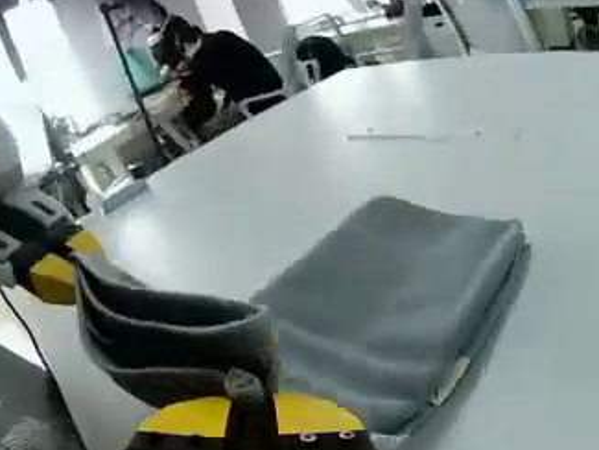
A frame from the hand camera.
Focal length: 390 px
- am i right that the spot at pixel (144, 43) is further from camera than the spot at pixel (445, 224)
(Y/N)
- Y.
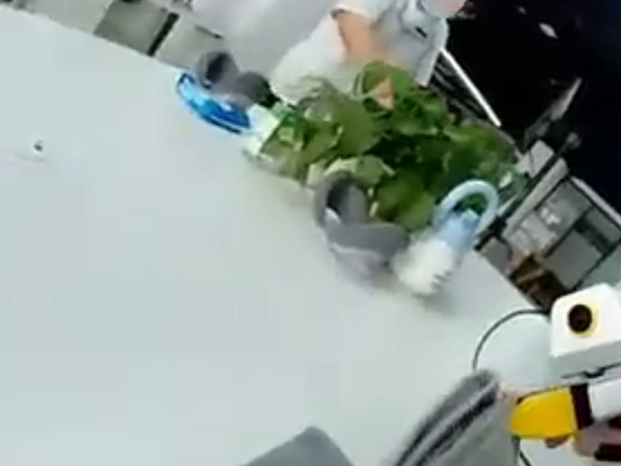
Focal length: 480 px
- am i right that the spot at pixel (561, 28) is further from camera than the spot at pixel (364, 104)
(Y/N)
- Y.
